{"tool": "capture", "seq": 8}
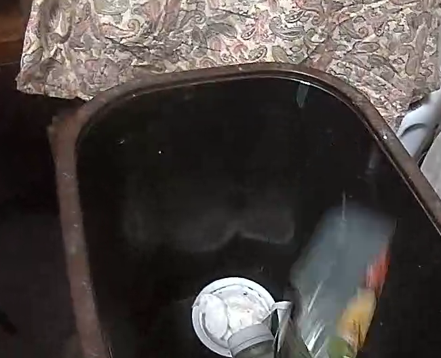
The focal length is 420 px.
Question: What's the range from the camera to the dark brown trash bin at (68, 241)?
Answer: 197 mm

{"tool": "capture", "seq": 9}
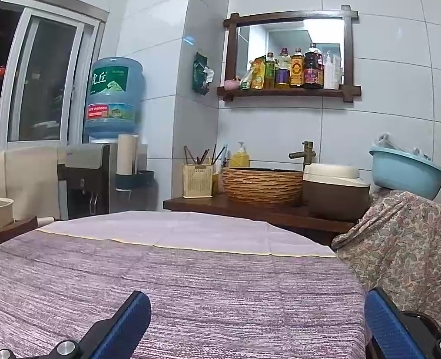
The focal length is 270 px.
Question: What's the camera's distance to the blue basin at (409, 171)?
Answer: 766 mm

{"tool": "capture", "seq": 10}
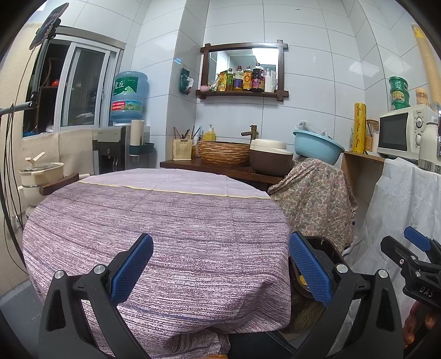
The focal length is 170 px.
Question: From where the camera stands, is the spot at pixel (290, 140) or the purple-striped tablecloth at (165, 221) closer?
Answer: the purple-striped tablecloth at (165, 221)

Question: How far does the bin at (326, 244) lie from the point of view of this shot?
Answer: 555 mm

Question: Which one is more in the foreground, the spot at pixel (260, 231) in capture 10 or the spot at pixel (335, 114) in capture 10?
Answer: the spot at pixel (260, 231) in capture 10

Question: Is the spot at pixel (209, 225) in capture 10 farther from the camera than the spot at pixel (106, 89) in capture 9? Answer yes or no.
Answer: no

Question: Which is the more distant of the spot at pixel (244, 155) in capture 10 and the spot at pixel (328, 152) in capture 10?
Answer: the spot at pixel (244, 155) in capture 10

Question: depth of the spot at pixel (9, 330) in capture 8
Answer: 571 mm

